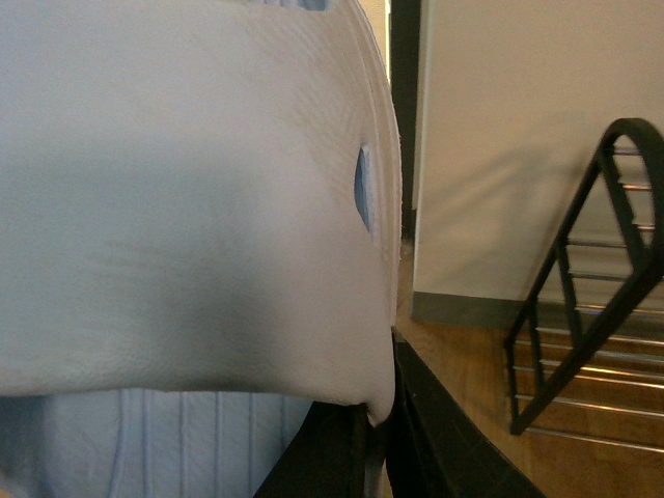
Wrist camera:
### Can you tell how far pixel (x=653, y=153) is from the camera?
323 millimeters.

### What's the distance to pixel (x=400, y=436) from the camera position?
71 millimeters.

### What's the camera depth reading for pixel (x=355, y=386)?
72 millimeters.

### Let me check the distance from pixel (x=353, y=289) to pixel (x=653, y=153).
364 millimeters.

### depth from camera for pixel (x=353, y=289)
71 millimeters.

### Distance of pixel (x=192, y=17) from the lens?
69 millimeters.

